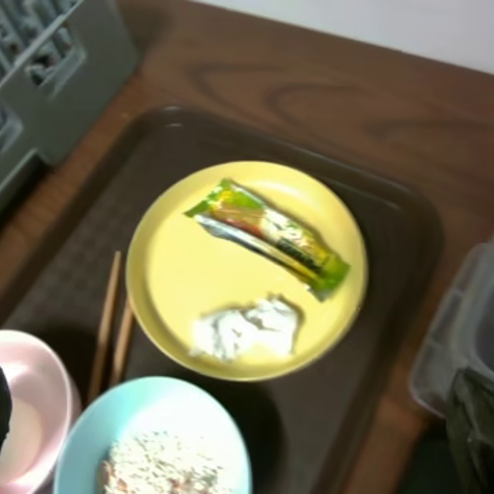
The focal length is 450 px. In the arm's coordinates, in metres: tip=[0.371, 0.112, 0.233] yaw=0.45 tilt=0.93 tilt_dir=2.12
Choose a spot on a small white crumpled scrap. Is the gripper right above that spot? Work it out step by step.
Small white crumpled scrap: pixel (251, 330)
Where the gripper would land: (272, 460)
Gap right in the image ≈ -0.009 m
Gap up in the image ≈ 0.084 m
Image right, in the arm's axes = (cos(yaw), sin(yaw)) = (cos(0.45), sin(0.45)) = (0.900, 0.435)
Image up, in the arm's axes = (-sin(yaw), cos(yaw)) = (-0.435, 0.900)
Move = gap right × image right + gap up × image up = -0.009 × (0.900, 0.435) + 0.084 × (-0.435, 0.900) = (-0.045, 0.072) m
New position = tip + move = (0.371, 0.112) + (-0.045, 0.072) = (0.326, 0.184) m
Distance to move = √((-0.045)² + 0.072²) = 0.085 m
Lined up (within 0.02 m)? 0.085 ≥ 0.02, so no
